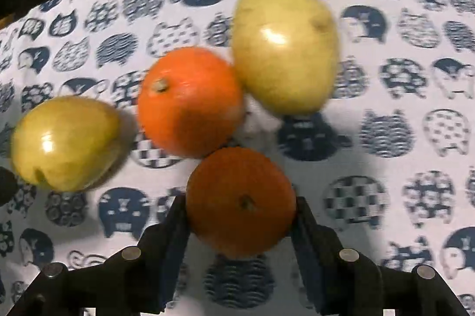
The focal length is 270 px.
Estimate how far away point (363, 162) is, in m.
0.156
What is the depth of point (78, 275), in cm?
6.3
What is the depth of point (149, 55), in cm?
20.0
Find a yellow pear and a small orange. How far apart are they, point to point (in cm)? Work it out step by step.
Yellow pear: pixel (285, 40), depth ≈ 12.2 cm
Small orange: pixel (241, 201), depth ≈ 9.2 cm
Difference across the image ≈ 7.2 cm
Depth difference = 12.2 - 9.2 = 3.0 cm
Straight-line distance = √(difference across the image² + depth difference²) = √(7.2² + 3.0²) = 7.8 cm
